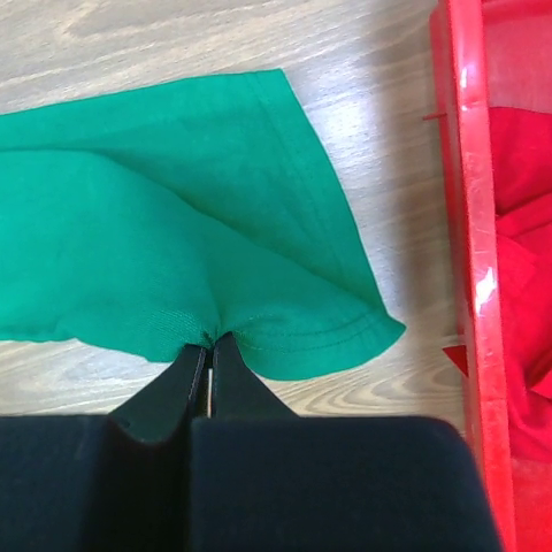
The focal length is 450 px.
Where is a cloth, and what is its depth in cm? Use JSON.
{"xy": [543, 152], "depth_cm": 25.4}
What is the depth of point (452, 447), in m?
0.033
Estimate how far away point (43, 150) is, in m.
0.283
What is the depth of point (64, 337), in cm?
31.8
